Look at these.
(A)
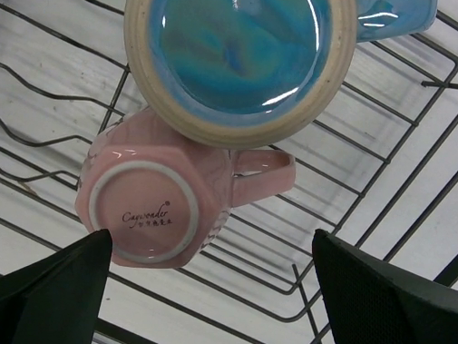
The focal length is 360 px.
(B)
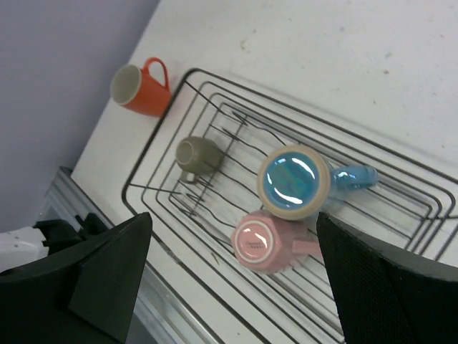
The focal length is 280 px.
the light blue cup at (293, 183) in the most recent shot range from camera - 30cm.
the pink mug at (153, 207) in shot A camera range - 15cm.
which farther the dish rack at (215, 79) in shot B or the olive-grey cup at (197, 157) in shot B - The dish rack.
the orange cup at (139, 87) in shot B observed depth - 51cm.
